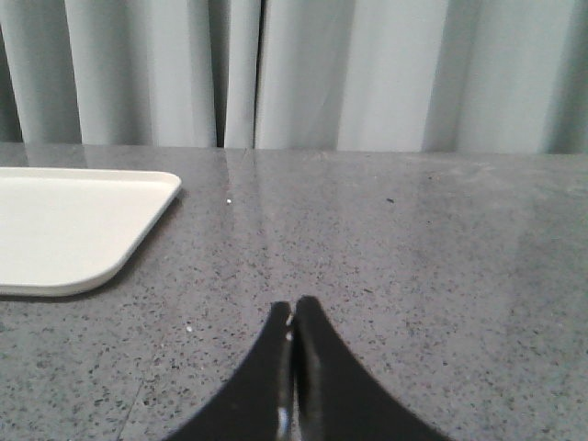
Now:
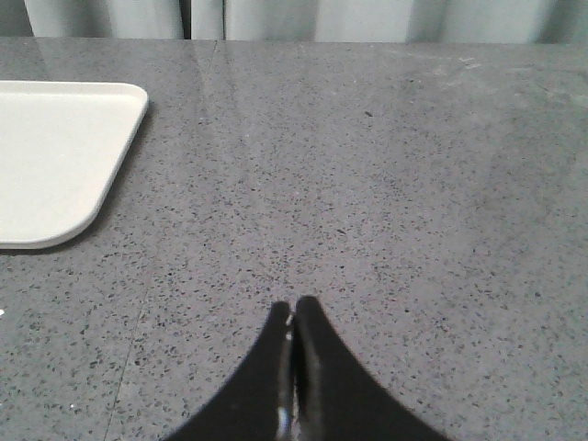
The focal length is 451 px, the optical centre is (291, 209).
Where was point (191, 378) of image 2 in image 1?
hidden
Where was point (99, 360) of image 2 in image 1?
[105, 398]
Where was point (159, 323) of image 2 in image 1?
[173, 366]
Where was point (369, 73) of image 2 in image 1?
[389, 171]
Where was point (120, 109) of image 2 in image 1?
[154, 190]
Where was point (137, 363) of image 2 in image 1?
[146, 403]
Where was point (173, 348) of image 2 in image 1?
[186, 390]
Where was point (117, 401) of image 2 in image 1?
[119, 439]
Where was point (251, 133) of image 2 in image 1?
[276, 212]
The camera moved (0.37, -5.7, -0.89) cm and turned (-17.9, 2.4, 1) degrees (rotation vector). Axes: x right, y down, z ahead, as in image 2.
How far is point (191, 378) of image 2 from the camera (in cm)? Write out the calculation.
Match in image 1: hidden, so can't triangulate
Depth by eye: about 22.9 cm
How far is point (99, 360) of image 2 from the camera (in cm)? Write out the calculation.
Match in image 1: (105, 398)
Lens distortion: small
Corrected for the turn = (105, 398) rotated by (17.9, -2.4, -1) degrees = (100, 252)
Parallax in y = 252 - 360 = -108 px
Pixels from centre = 252 - 209 = 43 px
Depth = (focal length * move down - pixels from centre * move ahead) / parallax = (451 * (-5.7) - 43 * (-0.89)) / (-108) = (-2570.7 - (-38.27)) / (-108) = -2532.43 / (-108) = 23.4 cm
